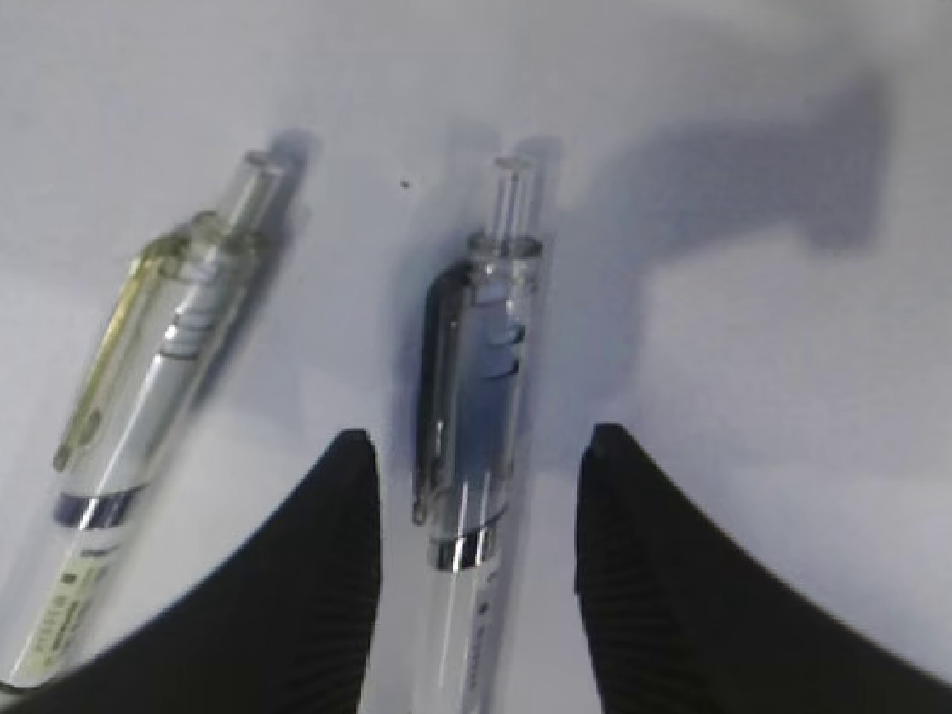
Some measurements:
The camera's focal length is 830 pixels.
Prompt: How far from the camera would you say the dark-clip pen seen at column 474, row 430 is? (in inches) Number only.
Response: 4.8

